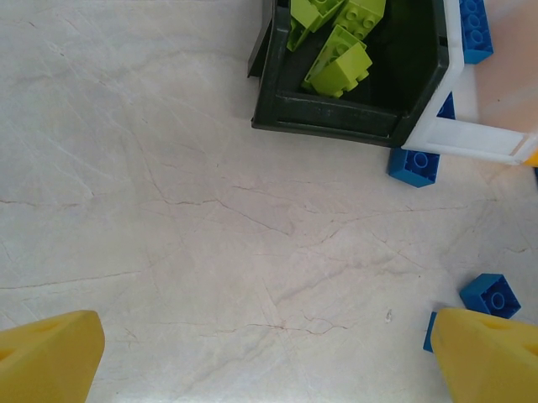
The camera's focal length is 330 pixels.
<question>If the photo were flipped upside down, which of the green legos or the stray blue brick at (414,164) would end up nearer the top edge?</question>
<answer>the stray blue brick</answer>
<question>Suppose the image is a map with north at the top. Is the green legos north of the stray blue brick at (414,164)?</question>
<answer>yes</answer>
